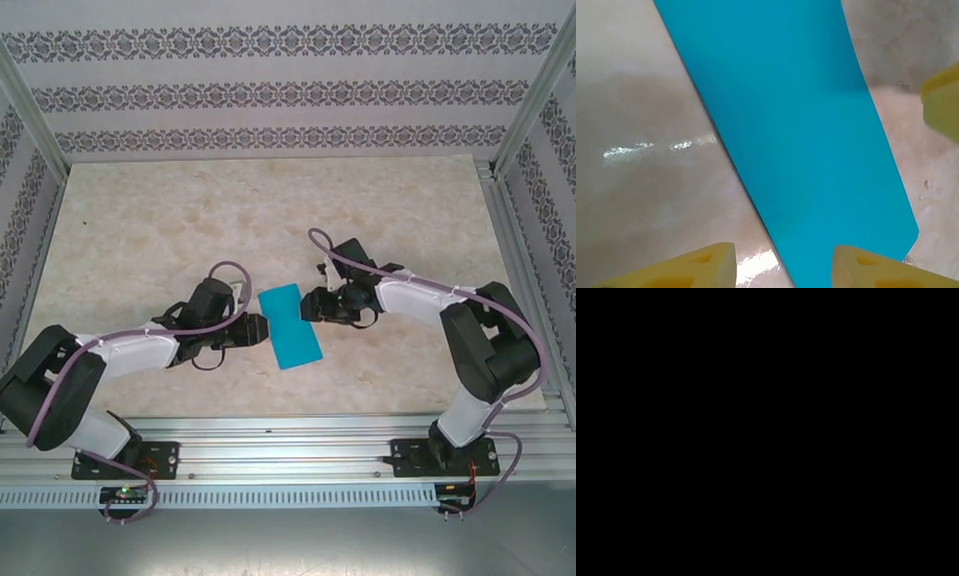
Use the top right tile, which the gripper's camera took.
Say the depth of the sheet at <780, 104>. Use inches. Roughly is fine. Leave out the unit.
6

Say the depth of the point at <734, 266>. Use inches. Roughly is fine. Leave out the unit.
4

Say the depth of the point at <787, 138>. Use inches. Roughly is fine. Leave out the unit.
6

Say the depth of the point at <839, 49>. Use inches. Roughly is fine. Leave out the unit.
6

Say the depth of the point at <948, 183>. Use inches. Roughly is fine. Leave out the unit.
9

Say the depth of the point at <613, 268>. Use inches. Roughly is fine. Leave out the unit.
4

